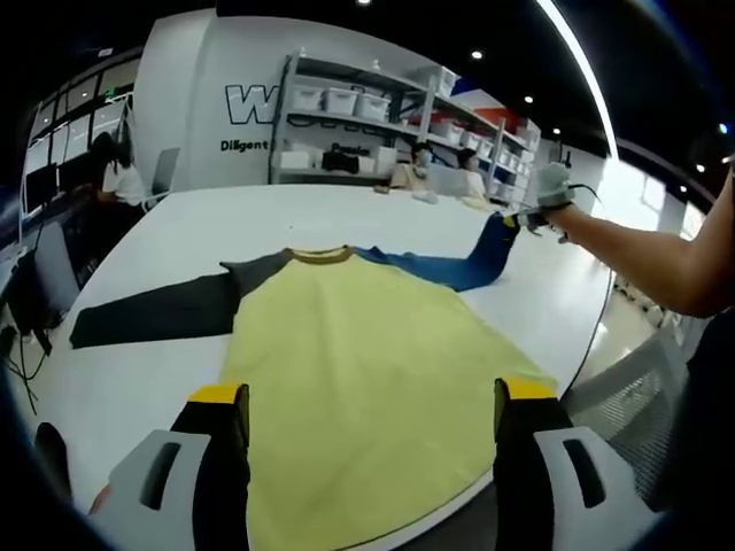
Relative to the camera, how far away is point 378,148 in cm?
235.0

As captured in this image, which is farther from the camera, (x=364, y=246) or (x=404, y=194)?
(x=404, y=194)

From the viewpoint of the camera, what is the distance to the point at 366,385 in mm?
224

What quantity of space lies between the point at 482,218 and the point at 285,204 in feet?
3.000

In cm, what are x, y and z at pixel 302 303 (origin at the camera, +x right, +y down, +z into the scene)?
(-9.3, 3.7, 31.2)

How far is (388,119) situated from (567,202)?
3041 mm

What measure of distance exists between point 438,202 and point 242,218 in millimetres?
914

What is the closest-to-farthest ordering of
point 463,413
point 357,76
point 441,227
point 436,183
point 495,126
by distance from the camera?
1. point 463,413
2. point 441,227
3. point 436,183
4. point 357,76
5. point 495,126

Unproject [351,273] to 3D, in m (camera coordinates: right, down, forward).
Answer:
(-0.035, -0.003, 0.401)

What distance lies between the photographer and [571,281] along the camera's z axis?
598 millimetres

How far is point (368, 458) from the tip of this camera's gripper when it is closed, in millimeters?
102

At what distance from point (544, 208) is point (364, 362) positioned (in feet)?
1.288

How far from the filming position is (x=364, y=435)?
175 mm

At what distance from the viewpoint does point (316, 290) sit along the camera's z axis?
34.2cm

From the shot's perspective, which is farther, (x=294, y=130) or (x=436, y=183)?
(x=294, y=130)

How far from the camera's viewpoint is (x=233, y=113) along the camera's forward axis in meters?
1.788

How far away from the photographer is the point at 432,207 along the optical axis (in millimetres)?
1077

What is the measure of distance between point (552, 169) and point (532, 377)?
1.063 ft

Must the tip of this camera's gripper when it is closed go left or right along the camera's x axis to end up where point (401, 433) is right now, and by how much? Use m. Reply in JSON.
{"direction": "right", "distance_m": 0.027}

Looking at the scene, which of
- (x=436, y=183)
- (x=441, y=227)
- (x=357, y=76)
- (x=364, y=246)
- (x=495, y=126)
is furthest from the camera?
(x=495, y=126)

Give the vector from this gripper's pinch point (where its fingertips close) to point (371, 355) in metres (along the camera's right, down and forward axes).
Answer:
(0.001, 0.037, 0.135)

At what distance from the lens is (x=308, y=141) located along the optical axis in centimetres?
237.9

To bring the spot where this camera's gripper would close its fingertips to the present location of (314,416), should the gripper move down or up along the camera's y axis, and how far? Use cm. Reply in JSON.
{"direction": "down", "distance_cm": 7.1}

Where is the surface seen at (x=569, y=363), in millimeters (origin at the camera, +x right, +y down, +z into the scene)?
(310, 139, 276)

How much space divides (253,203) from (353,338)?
0.637m

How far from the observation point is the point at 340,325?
0.959ft

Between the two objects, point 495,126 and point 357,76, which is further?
point 495,126
